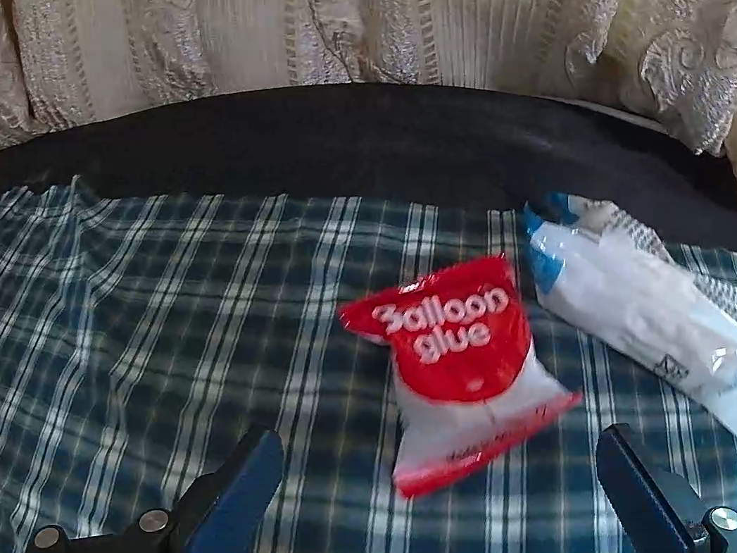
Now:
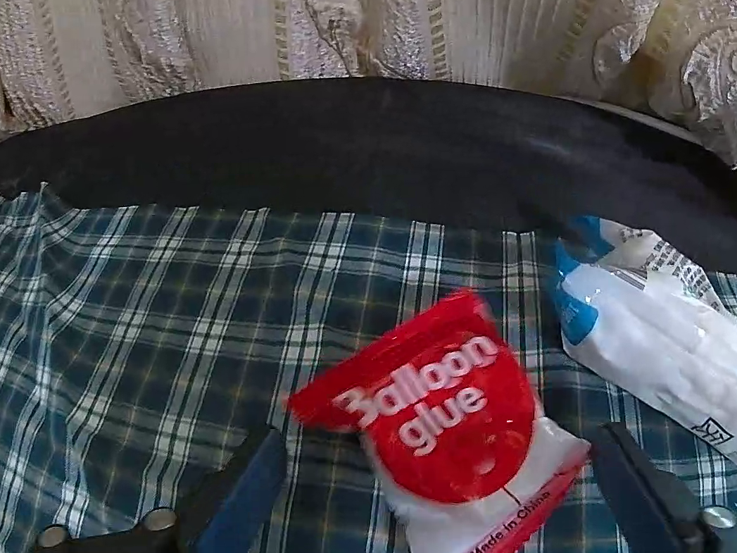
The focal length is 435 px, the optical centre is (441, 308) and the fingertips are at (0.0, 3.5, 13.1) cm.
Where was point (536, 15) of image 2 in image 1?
[513, 26]
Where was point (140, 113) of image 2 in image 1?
[161, 115]
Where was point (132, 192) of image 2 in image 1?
[161, 184]
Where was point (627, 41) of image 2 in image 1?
[591, 45]
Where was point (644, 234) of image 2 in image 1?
[604, 204]
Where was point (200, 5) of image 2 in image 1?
[217, 18]
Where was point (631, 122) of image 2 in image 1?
[601, 115]
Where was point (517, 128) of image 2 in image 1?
[502, 124]
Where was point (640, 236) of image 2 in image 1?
[601, 206]
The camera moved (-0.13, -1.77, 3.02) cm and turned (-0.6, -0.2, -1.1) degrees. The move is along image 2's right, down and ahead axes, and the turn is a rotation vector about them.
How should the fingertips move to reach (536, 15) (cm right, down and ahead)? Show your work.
Match in image 1: (513, 26)
Lens distortion: too large to triangulate
Estimated depth ≈ 16.7 cm
Right of the camera ≈ 4.4 cm
Down from the camera ≈ -13.8 cm
From the fingertips = (right, down, depth) − fingertips = (4.4, -13.8, 16.7) − (0.0, 3.5, 13.1) = (4.4, -17.3, 3.6) cm
Would the fingertips close on that exact spot? no
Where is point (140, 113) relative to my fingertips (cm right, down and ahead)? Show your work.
Match in image 1: (161, 115)
Lens distortion: too large to triangulate
Estimated depth ≈ 20.6 cm
Right of the camera ≈ -19.2 cm
Down from the camera ≈ -12.4 cm
From the fingertips = (right, down, depth) − fingertips = (-19.2, -12.4, 20.6) − (0.0, 3.5, 13.1) = (-19.2, -15.9, 7.5) cm
Would the fingertips close on that exact spot? no
